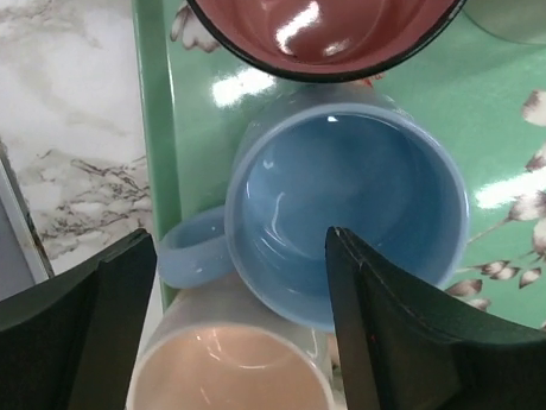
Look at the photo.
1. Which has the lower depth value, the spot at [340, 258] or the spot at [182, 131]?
the spot at [340, 258]
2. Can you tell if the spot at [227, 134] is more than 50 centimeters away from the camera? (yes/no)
no
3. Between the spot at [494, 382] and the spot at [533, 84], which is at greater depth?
the spot at [533, 84]
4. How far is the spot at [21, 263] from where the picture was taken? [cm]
30.4 centimeters
